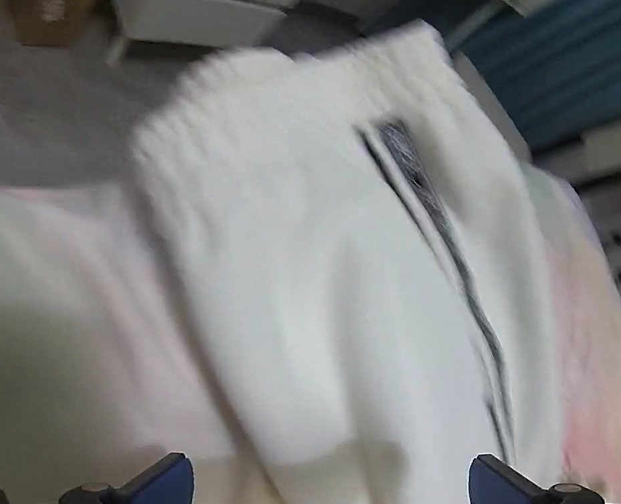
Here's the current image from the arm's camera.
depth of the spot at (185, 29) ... 1126 mm
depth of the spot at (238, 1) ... 1115 mm
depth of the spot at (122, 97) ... 1141 mm
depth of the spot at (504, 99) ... 1791 mm
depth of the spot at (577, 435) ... 465 mm
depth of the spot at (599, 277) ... 640 mm
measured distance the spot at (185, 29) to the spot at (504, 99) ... 1220 mm
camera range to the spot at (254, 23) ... 1213 mm
